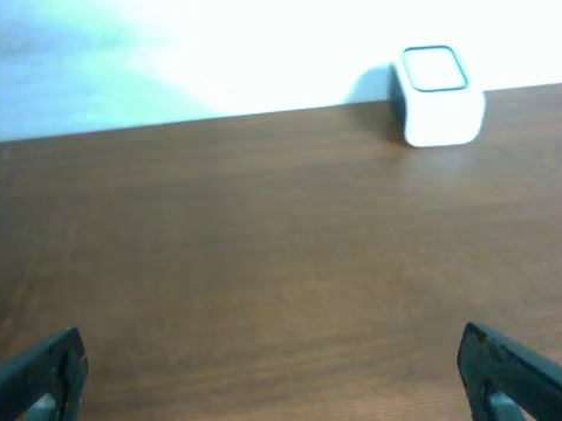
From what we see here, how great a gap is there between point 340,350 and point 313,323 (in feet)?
0.100

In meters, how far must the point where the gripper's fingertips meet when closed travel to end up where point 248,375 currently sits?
0.202

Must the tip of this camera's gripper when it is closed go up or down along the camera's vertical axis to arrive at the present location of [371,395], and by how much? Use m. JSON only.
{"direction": "down", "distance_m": 0.094}

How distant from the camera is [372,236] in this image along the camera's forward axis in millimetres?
375

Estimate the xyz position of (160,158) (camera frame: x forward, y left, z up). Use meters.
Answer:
(0.502, 0.159, 0.069)

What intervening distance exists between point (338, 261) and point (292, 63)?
0.322 m

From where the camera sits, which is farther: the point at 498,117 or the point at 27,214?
the point at 498,117

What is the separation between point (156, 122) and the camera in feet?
1.903

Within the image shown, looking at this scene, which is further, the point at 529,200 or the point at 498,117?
the point at 498,117

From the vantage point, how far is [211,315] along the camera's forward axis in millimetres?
316

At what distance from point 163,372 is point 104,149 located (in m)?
0.360

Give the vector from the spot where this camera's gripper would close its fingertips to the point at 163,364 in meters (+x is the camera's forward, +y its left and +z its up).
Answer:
(0.190, 0.087, -0.083)

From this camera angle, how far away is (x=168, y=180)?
462 millimetres

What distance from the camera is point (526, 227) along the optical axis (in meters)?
0.374

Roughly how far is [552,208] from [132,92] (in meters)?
0.546

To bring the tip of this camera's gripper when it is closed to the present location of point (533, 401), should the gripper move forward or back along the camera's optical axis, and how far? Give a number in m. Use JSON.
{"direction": "back", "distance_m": 0.028}

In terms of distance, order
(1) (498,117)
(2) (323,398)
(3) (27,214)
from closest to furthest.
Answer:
1. (2) (323,398)
2. (3) (27,214)
3. (1) (498,117)

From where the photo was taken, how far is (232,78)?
551mm

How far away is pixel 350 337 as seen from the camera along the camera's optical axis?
0.969ft

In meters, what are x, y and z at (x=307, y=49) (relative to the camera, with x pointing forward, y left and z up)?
(0.534, -0.037, 0.226)

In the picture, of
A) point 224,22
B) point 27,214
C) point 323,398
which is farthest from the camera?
point 224,22

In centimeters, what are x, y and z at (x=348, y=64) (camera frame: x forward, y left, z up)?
(55.4, -9.8, 21.2)

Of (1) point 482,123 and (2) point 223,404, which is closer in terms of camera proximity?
(2) point 223,404

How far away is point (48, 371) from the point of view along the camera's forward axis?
0.266 feet

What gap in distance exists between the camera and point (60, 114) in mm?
554

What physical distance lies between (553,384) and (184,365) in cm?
26.4

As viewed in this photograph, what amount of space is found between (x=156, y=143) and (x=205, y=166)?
101 millimetres
